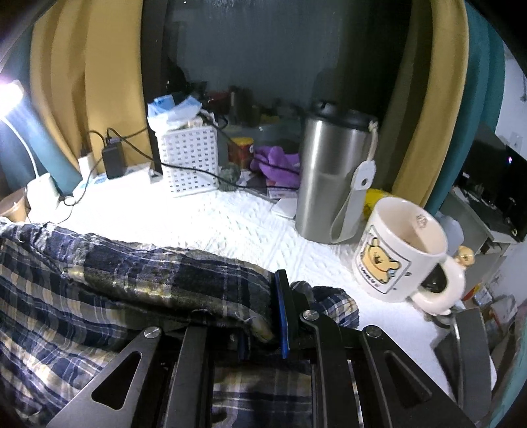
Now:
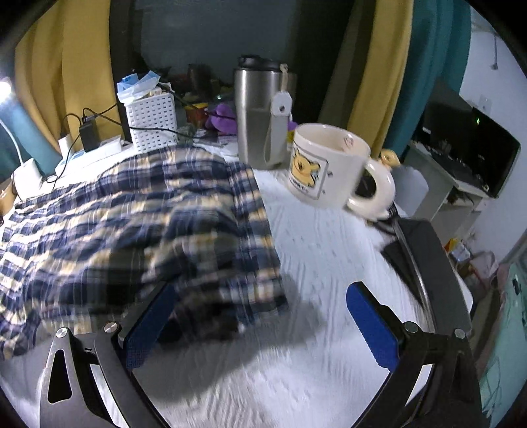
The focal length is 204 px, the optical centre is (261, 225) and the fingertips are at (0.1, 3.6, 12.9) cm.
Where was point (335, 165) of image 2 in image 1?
[417, 266]
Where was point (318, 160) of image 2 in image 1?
[400, 259]
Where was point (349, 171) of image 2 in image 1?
[425, 268]
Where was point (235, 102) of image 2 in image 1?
[302, 160]
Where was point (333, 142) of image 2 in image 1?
[406, 221]
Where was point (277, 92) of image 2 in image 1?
[361, 160]
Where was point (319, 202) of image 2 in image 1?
[386, 297]
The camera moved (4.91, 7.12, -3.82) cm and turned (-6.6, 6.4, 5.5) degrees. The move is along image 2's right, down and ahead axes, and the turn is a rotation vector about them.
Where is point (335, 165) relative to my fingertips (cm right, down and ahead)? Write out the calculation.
In image 1: (417, 266)
Lens distortion: too large to triangulate
Depth ≈ 20.1 cm
Right of the camera ≈ 7.9 cm
Down from the camera ≈ -6.5 cm
Offset = (right, down, depth) - fingertips = (7.9, -6.5, 20.1) - (0.1, 3.6, 12.9) = (7.8, -10.1, 7.2) cm
Between the fingers? no
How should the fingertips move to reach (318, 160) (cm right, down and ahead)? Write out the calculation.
In image 1: (400, 259)
Lens distortion: too large to triangulate
Depth ≈ 20.5 cm
Right of the camera ≈ 6.1 cm
Down from the camera ≈ -7.0 cm
Offset = (right, down, depth) - fingertips = (6.1, -7.0, 20.5) - (0.1, 3.6, 12.9) = (6.0, -10.6, 7.6) cm
Between the fingers? no
